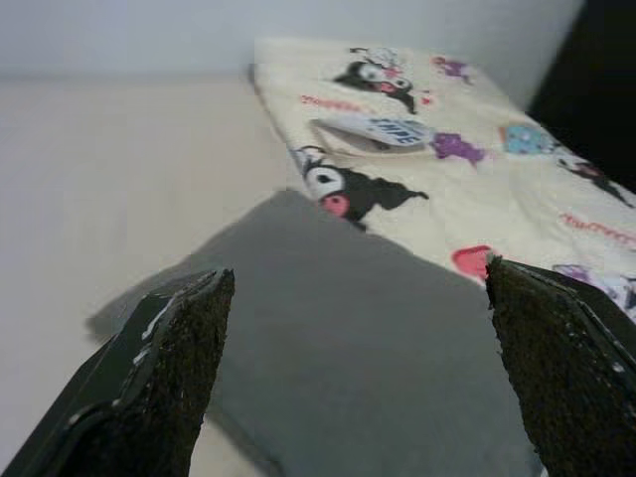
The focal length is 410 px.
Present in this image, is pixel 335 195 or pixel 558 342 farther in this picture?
pixel 335 195

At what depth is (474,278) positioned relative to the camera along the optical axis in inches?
20.31

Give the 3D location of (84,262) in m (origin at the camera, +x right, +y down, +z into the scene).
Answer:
(-0.267, 0.029, 0.450)

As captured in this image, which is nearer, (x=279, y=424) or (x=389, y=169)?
(x=279, y=424)

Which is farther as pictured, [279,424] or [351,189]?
[351,189]

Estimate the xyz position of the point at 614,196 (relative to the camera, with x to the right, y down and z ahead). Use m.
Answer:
(0.572, -0.080, 0.778)

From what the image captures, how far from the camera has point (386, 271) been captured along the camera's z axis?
367 mm

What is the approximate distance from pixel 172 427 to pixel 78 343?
14.73 inches

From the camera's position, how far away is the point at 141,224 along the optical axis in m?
0.512

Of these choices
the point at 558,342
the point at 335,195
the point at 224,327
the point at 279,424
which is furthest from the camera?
the point at 335,195

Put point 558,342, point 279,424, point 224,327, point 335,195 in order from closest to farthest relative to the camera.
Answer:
point 558,342 → point 224,327 → point 279,424 → point 335,195

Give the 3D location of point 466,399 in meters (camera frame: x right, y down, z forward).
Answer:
(0.109, 0.122, 0.299)

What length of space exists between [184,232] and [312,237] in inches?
7.99

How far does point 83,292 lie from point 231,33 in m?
0.648

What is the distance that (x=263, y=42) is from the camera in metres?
0.872

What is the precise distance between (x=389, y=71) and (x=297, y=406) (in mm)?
815

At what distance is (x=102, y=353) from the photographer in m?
0.067

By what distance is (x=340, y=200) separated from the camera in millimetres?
589

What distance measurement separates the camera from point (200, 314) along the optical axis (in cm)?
8.4

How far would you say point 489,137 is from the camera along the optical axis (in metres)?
0.821

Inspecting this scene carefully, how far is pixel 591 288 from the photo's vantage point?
77mm

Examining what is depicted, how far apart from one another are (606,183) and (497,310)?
897mm

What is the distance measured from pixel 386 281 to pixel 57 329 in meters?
0.317
